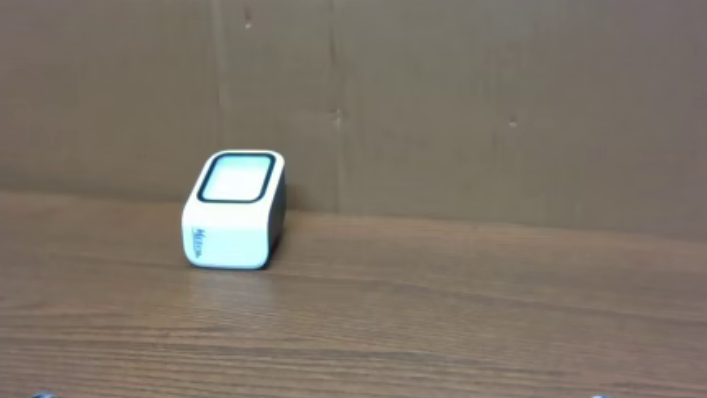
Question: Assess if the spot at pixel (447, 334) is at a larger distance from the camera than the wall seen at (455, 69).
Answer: No.

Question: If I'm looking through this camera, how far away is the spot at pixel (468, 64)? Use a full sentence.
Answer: The spot at pixel (468, 64) has a depth from the camera of 0.568 m.

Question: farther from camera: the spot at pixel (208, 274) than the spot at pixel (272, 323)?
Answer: Yes.

